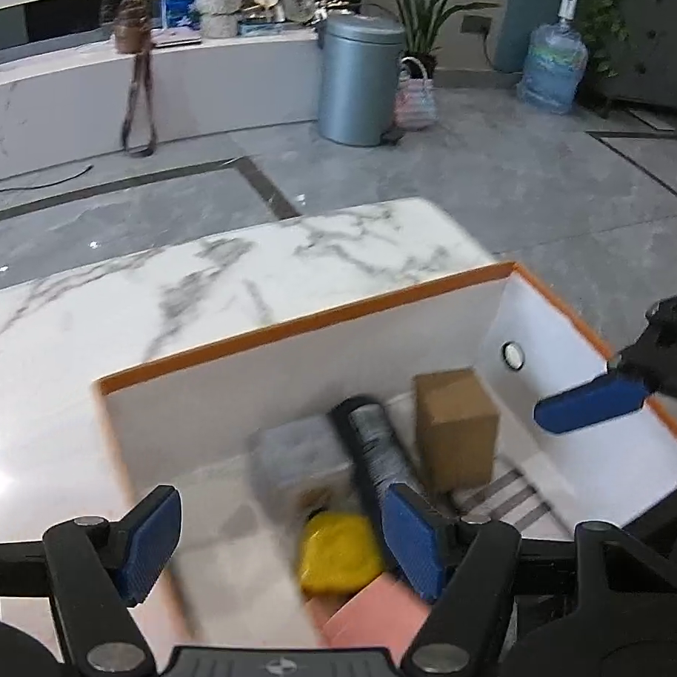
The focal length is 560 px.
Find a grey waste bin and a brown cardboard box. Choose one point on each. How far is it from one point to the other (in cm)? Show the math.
Grey waste bin: pixel (357, 82), depth ≈ 146.2 cm
Brown cardboard box: pixel (455, 432), depth ≈ 31.9 cm
Offset in the image plane ≈ 87.1 cm
Depth offset = 146.2 - 31.9 = 114.3 cm
Distance = sqrt(offset in the image plane^2 + depth offset^2) = sqrt(87.1^2 + 114.3^2) = 143.7 cm
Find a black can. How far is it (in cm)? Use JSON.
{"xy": [378, 449], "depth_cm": 33.5}
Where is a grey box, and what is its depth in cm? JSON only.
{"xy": [296, 462], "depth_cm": 32.0}
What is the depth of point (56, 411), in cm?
39.0
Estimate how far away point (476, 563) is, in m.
0.083
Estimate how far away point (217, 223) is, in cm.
127.8
